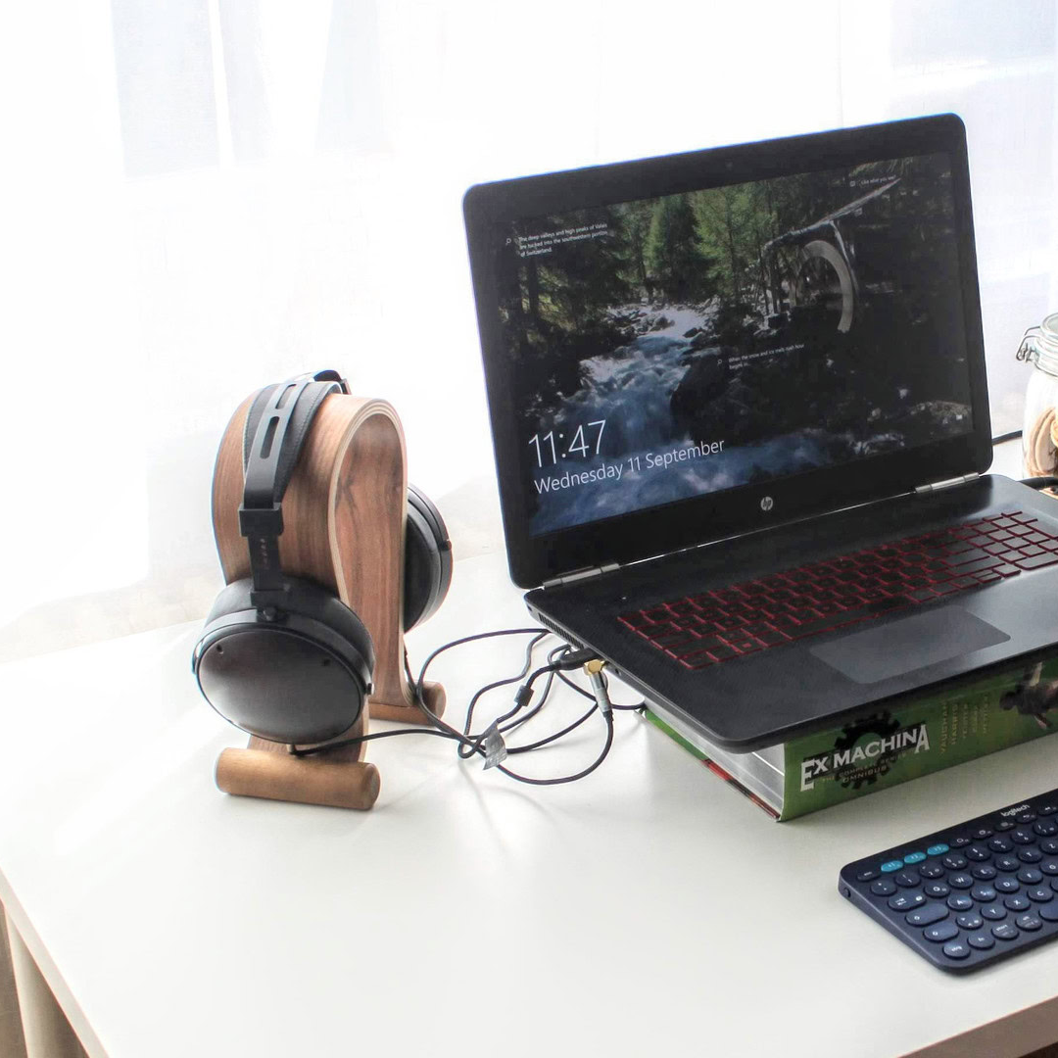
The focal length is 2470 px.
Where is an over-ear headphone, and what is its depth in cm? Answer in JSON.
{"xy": [287, 616], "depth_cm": 147.7}
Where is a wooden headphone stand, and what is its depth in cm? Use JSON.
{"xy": [346, 563], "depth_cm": 159.5}
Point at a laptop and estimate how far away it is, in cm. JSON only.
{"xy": [775, 432], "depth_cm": 172.0}
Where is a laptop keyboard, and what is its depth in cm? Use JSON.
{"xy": [853, 586], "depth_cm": 166.5}
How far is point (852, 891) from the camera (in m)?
1.448
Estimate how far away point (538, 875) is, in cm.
147.9
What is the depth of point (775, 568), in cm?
169.1
